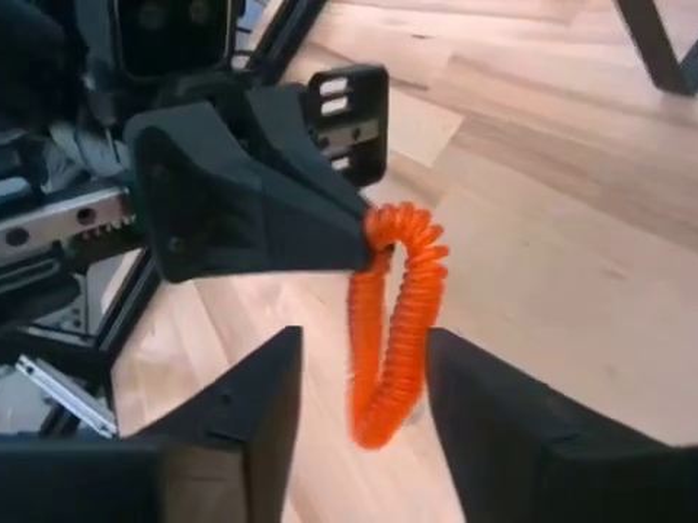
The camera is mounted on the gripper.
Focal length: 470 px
> How far away from the viewer does the spot at pixel (x=652, y=217) sit?
Around 216 millimetres
> Depth comparison between the spot at pixel (x=436, y=371) and the spot at pixel (x=364, y=153): which is farther?
The spot at pixel (x=364, y=153)
> At what distance from the camera does the spot at pixel (x=7, y=188) appear?
Around 135 millimetres
